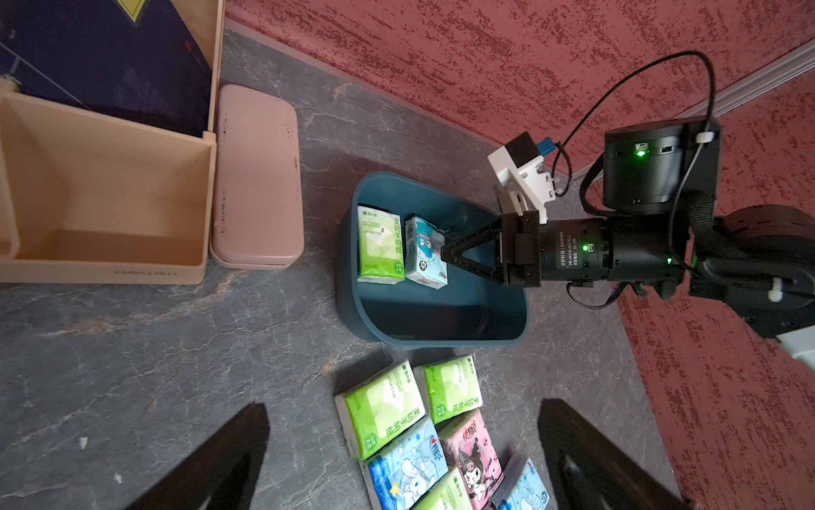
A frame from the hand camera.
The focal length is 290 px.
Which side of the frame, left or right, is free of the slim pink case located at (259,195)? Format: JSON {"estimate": "right"}
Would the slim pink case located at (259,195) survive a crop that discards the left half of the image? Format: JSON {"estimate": "no"}
